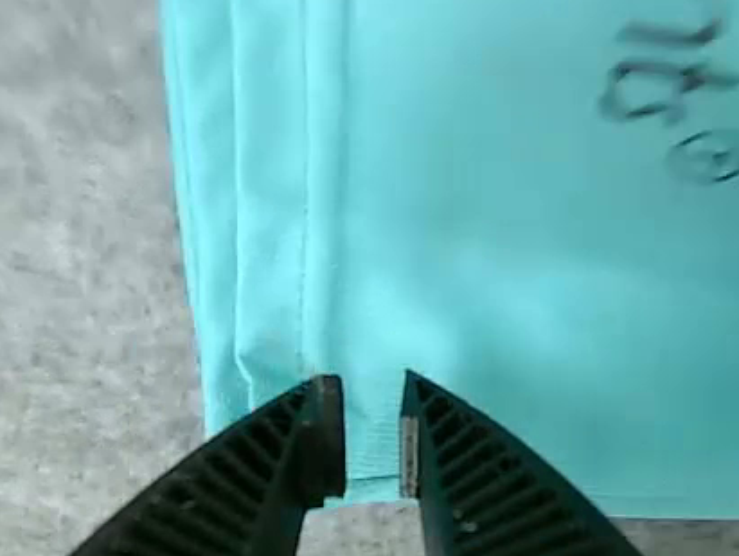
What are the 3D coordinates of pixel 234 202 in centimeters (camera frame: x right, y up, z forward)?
(-2.4, 1.4, 14.8)

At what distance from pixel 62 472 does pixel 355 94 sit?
10.2 cm

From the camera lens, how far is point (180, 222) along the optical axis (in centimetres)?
14.9

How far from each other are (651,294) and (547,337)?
0.021 metres

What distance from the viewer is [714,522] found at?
0.180 metres

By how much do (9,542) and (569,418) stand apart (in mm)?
126

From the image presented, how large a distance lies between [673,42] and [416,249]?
0.056 meters

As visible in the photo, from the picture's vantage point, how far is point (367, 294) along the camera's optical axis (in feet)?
0.505

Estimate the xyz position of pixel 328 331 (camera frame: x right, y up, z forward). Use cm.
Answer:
(-0.8, -1.0, 15.4)

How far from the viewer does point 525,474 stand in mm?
105

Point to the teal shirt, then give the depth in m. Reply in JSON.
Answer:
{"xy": [540, 260], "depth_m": 0.152}

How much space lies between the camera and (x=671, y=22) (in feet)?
0.444

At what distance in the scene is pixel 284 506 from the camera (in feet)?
0.357

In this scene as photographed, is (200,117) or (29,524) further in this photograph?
(29,524)

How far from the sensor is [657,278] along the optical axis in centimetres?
15.4

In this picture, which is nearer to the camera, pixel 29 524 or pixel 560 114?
pixel 560 114

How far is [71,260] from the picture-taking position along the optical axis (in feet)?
0.501

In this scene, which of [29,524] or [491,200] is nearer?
[491,200]
